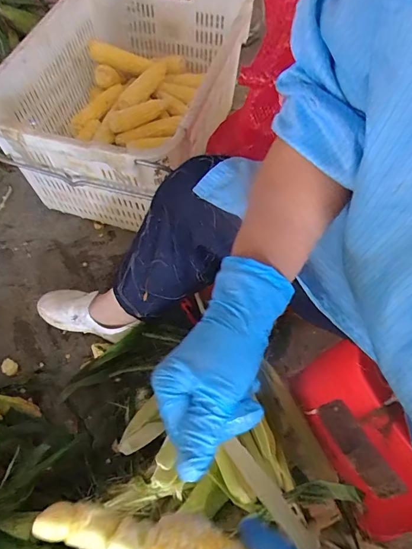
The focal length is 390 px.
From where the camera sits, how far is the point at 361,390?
0.483 meters

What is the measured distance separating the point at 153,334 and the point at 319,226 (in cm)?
49.5

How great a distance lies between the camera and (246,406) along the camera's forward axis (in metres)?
0.256

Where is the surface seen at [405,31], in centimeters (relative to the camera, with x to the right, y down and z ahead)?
(9.9, -12.1, 21.0)

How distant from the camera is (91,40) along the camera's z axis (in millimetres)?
981

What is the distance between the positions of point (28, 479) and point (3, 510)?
49 mm

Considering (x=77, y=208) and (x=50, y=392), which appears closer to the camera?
(x=50, y=392)

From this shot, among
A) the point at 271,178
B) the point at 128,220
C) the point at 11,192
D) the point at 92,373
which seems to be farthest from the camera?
the point at 11,192

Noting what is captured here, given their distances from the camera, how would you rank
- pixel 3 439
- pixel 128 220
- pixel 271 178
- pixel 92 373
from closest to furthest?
pixel 271 178, pixel 3 439, pixel 92 373, pixel 128 220

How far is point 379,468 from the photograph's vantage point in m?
0.692

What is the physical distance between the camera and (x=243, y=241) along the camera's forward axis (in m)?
0.312

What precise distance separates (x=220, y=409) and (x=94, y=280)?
2.312 ft

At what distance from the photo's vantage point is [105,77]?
1037mm

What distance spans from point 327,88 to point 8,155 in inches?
27.25

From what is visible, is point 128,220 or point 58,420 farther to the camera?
point 128,220

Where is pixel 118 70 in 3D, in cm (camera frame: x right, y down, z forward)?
(-23.2, -53.3, 105.9)

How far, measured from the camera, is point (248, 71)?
21.90 inches

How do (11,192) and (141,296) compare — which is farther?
(11,192)

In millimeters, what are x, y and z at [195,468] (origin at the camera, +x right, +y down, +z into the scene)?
(-6, 117, 231)

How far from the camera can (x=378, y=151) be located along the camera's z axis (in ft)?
0.809

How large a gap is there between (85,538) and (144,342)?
0.545 metres

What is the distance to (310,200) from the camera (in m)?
0.312

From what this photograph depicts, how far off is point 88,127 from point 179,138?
427 millimetres
